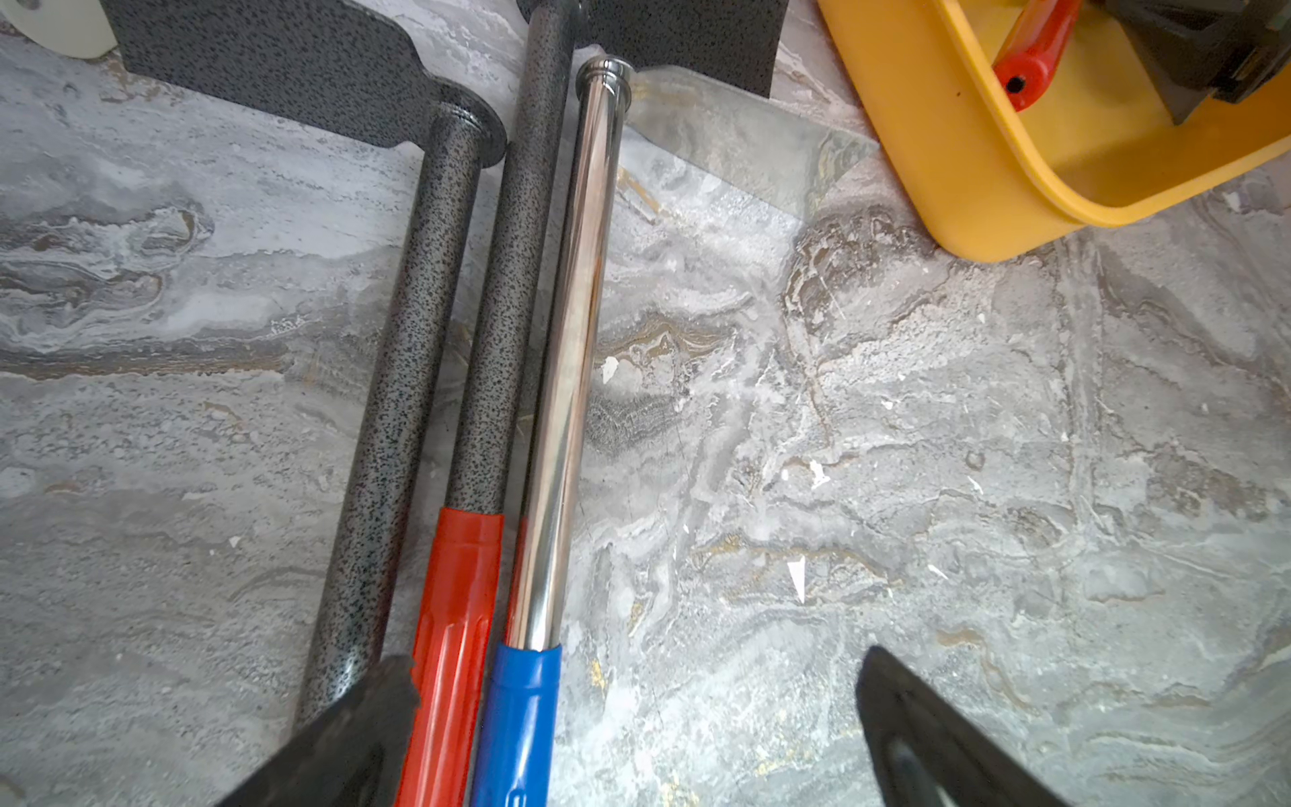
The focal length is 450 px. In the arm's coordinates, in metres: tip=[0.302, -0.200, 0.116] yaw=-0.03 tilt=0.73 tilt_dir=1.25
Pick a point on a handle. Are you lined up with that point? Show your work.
Handle: pixel (518, 735)
Going straight down, the gripper lands at: (575, 595)
Offset right in the picture ~ -0.022 m
Offset up in the picture ~ -0.039 m
Picture right, in the arm's axes = (cos(yaw), sin(yaw)) = (cos(-0.03), sin(-0.03)) = (1.000, -0.030)
Picture up, in the arm's axes = (-sin(yaw), cos(yaw)) = (0.030, 1.000)
Move = offset right * picture right + offset up * picture up = -0.022 * (1.000, -0.030) + (-0.039) * (0.030, 1.000) = (-0.023, -0.038) m
Target = tip + move = (0.302, -0.200) + (-0.023, -0.038) = (0.279, -0.238) m
Length of the move = sqrt((-0.023)**2 + (-0.038)**2) = 0.044 m
Lined up (within 0.02 m)? 0.044 >= 0.02, so no
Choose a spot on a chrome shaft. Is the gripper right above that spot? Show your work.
Chrome shaft: pixel (607, 74)
Going straight down, the gripper lands at: (575, 595)
Offset right in the picture ~ 0.005 m
Offset up in the picture ~ 0.217 m
Picture right, in the arm's axes = (cos(yaw), sin(yaw)) = (cos(-0.03), sin(-0.03)) = (1.000, -0.030)
Picture up, in the arm's axes = (-sin(yaw), cos(yaw)) = (0.030, 1.000)
Move = offset right * picture right + offset up * picture up = 0.005 * (1.000, -0.030) + 0.217 * (0.030, 1.000) = (0.012, 0.217) m
Target = tip + move = (0.302, -0.200) + (0.012, 0.217) = (0.314, 0.017) m
Length of the move = sqrt(0.012**2 + 0.217**2) = 0.217 m
Lined up (within 0.02 m)? 0.217 >= 0.02, so no
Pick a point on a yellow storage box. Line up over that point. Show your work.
Yellow storage box: pixel (1010, 177)
Going straight down, the gripper lands at: (575, 595)
Offset right in the picture ~ 0.189 m
Offset up in the picture ~ 0.174 m
Picture right, in the arm's axes = (cos(yaw), sin(yaw)) = (cos(-0.03), sin(-0.03)) = (1.000, -0.030)
Picture up, in the arm's axes = (-sin(yaw), cos(yaw)) = (0.030, 1.000)
Move = offset right * picture right + offset up * picture up = 0.189 * (1.000, -0.030) + 0.174 * (0.030, 1.000) = (0.194, 0.168) m
Target = tip + move = (0.302, -0.200) + (0.194, 0.168) = (0.496, -0.032) m
Length of the move = sqrt(0.194**2 + 0.168**2) = 0.257 m
Lined up already (within 0.02 m)? 0.257 >= 0.02, so no
